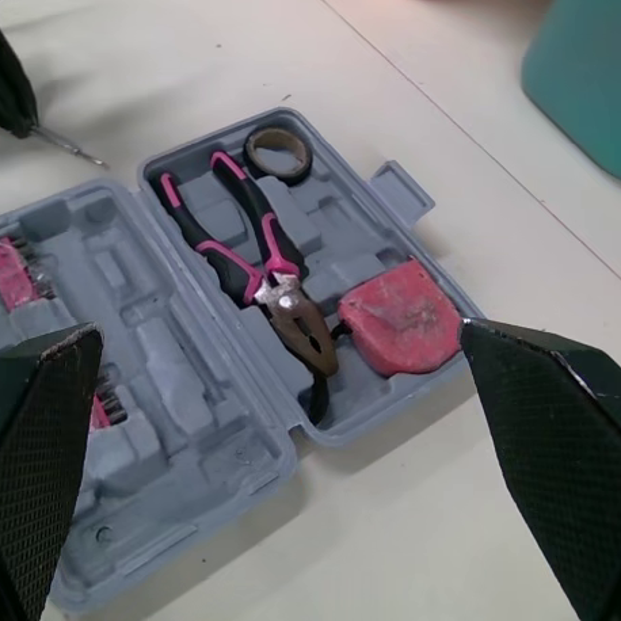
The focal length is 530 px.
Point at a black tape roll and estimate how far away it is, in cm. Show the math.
Position in the image: (271, 138)
Endpoints: (244, 145), (311, 164)
Size in pixels = sqrt((311 - 244)**2 + (164 - 145)**2) = 70 px
Actual size ~ 4.4 cm
Distance = focal length * actual size / size in pixels = 530 * 4.4 / 70 = 33.3 cm
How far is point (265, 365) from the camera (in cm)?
26.2
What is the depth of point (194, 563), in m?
0.23
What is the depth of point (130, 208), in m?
0.31
